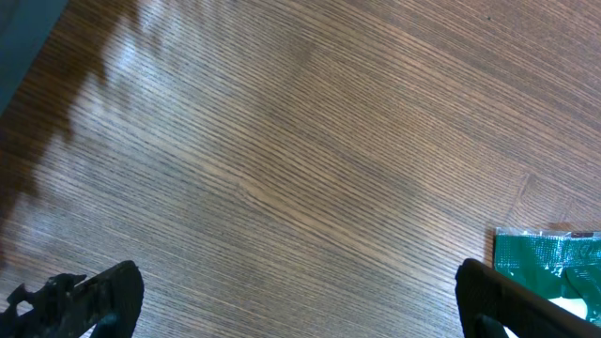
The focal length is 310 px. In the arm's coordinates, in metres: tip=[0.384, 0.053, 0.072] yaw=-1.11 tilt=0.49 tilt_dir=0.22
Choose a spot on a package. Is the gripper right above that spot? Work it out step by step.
Package: at (549, 259)
Spot straight below the gripper: (282, 229)
Gap right in the image ≈ 0.179 m
Gap up in the image ≈ -0.023 m
Image right, in the arm's axes = (cos(yaw), sin(yaw)) = (cos(-1.11), sin(-1.11)) = (0.445, -0.896)
Image up, in the arm's axes = (-sin(yaw), cos(yaw)) = (0.896, 0.445)
Move = gap right × image right + gap up × image up = 0.179 × (0.445, -0.896) + (-0.023) × (0.896, 0.445) = (0.059, -0.171) m
Goal = tip + move = (0.384, 0.053) + (0.059, -0.171) = (0.443, -0.118) m
Length of the move = √(0.059² + (-0.171)²) = 0.181 m
Lined up (within 0.02 m)? 0.181 ≥ 0.02, so no
